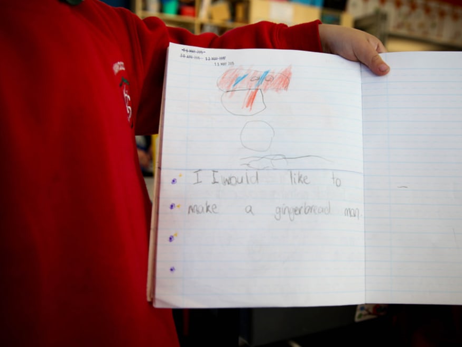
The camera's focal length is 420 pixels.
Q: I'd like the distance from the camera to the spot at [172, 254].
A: 15.6 inches
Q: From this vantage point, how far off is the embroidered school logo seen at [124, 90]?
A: 16.3 inches
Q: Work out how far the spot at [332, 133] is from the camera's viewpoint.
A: 17.2 inches
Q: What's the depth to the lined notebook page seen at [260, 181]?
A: 16.4 inches
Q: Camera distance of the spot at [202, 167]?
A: 16.3 inches
